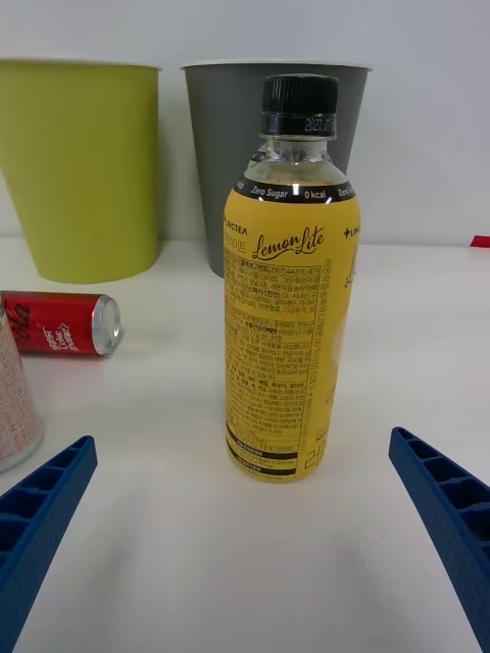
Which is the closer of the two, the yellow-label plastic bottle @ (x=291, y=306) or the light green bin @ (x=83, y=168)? Looks like the yellow-label plastic bottle.
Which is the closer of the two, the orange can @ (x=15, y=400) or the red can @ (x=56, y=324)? Looks like the orange can.
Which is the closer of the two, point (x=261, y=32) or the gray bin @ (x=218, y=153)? Looks like the gray bin @ (x=218, y=153).
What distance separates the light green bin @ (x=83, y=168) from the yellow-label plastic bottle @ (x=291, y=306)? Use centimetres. Approximately 34.6 centimetres.
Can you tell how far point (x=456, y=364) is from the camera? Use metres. About 0.354 metres from the camera.
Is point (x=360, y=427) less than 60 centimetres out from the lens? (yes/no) Yes.
